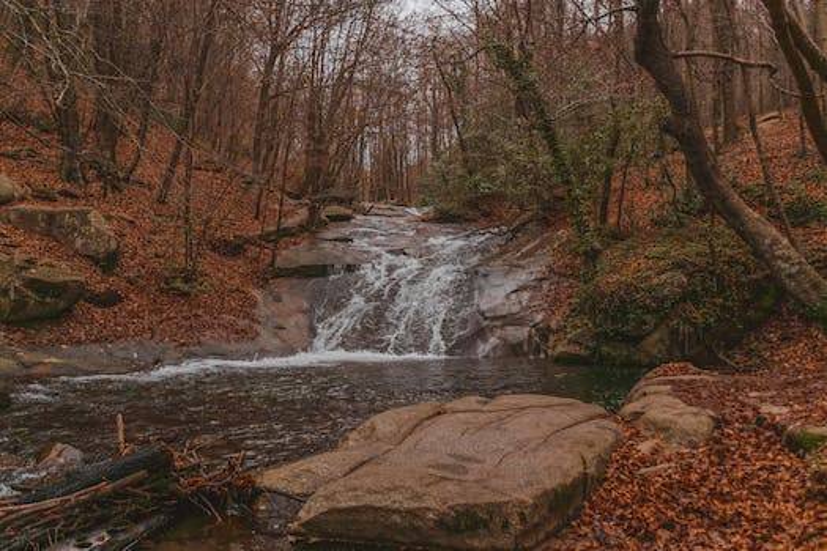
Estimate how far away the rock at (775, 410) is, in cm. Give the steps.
Opposite edges: (758, 408), (789, 411)
Actual span: about 35.0 cm
Span in the image = sqrt((789 - 758)^2 + (411 - 408)^2) = 31 px
Focal length: about 630 px
Distance = focal length * actual span / span in the image = 630 * 35.0 / 31 = 711.3 cm
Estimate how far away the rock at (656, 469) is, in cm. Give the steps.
Opposite edges: (637, 473), (675, 465)
Actual span: about 39.5 cm
Span in the image = sqrt((675 - 637)^2 + (473 - 465)^2) = 39 px
Distance = focal length * actual span / span in the image = 630 * 39.5 / 39 = 638.1 cm
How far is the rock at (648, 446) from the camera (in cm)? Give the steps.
Opposite edges: (639, 452), (659, 440)
Actual span: about 25.6 cm
Span in the image = sqrt((659 - 639)^2 + (452 - 440)^2) = 23 px
Distance = focal length * actual span / span in the image = 630 * 25.6 / 23 = 701.2 cm
